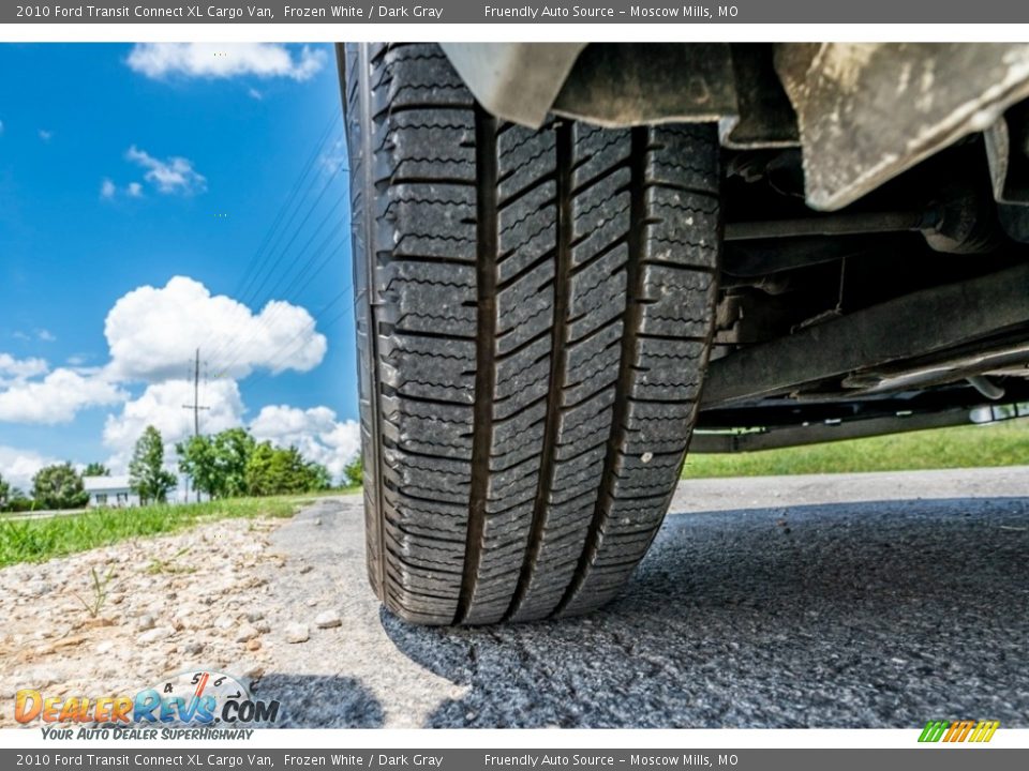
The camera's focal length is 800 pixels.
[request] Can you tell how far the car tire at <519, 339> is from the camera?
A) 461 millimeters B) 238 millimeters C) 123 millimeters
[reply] A
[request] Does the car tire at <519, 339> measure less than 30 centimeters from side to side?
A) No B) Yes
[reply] B
